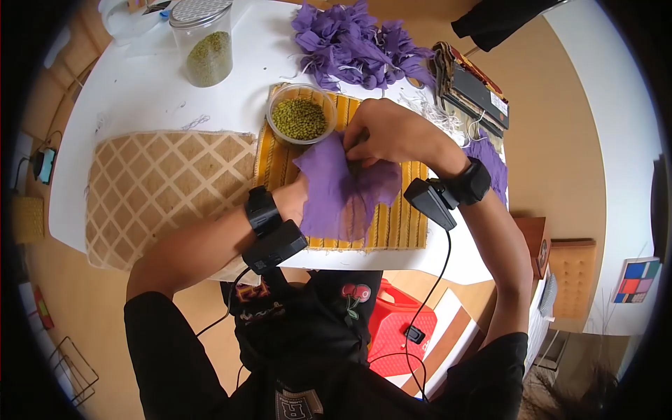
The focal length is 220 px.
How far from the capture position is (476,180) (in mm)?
168

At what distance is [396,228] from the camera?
350 mm

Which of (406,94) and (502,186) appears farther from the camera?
(502,186)

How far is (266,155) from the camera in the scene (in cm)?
28.2

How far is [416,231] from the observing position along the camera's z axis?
0.364 meters

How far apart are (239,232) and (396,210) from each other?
0.246 metres

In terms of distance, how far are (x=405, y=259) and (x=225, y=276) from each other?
0.291m

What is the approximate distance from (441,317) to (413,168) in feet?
4.701

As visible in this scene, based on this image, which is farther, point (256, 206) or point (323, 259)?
point (323, 259)

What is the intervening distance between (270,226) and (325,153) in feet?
0.350

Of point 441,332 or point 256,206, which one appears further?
point 441,332

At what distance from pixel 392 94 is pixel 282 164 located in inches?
10.34

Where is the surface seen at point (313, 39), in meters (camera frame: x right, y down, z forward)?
(-0.042, -0.272, 0.265)

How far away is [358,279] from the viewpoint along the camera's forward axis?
55.1 cm

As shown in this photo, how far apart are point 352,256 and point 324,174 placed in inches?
5.46

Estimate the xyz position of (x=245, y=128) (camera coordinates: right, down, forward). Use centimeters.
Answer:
(-13.8, -11.7, 27.8)

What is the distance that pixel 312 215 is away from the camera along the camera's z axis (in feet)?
0.845

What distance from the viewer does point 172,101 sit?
23.0 cm

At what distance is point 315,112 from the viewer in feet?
0.938

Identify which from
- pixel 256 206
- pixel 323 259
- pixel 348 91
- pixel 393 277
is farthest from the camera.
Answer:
pixel 393 277

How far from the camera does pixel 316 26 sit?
0.270m

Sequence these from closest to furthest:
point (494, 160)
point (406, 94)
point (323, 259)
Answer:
point (323, 259) → point (406, 94) → point (494, 160)

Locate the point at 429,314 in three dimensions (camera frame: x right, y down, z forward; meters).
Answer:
(0.342, 0.403, 0.691)
